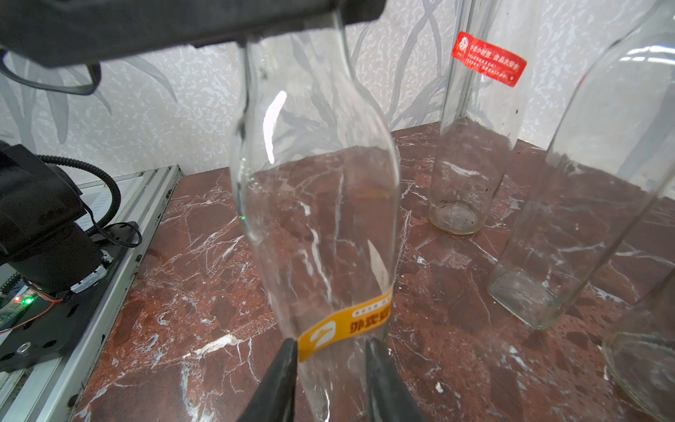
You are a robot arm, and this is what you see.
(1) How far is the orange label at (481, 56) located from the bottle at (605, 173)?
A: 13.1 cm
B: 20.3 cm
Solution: A
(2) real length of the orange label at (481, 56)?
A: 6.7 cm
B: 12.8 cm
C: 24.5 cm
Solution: A
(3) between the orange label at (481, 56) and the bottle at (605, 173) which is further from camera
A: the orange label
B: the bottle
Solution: A
